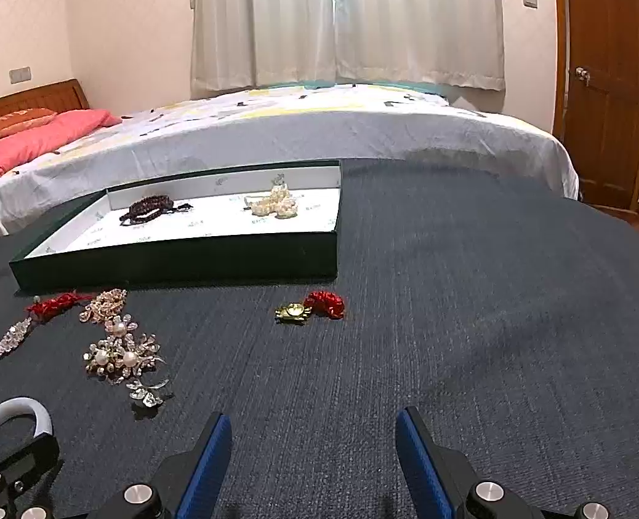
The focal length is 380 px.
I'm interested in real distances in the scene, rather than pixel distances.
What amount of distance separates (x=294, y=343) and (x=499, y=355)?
0.118 meters

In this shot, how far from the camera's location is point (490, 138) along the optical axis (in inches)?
23.58

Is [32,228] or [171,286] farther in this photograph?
[32,228]

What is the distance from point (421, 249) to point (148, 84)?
226.0 centimetres

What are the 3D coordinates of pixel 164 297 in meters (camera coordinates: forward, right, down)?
(0.266, -0.116, 0.026)

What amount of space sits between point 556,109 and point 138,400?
2.399 meters

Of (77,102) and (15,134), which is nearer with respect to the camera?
(15,134)

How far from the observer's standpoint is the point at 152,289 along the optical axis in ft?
0.913

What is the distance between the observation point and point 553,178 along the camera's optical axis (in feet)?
1.972

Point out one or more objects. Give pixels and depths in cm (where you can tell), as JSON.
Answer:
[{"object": "pink pillow", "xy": [32, 146], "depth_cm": 110.8}, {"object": "big bed", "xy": [310, 122], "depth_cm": 63.2}, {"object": "brown door", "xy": [602, 63]}]

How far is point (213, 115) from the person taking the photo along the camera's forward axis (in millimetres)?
920

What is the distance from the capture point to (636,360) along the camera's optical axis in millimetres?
174

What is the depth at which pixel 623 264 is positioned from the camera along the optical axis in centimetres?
28.1

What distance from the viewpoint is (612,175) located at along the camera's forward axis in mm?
1872

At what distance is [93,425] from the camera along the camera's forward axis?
0.525ft

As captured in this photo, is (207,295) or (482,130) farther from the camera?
(482,130)

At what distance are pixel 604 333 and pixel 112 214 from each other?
0.552 m

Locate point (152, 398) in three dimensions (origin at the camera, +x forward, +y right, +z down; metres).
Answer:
(0.171, -0.086, 0.069)
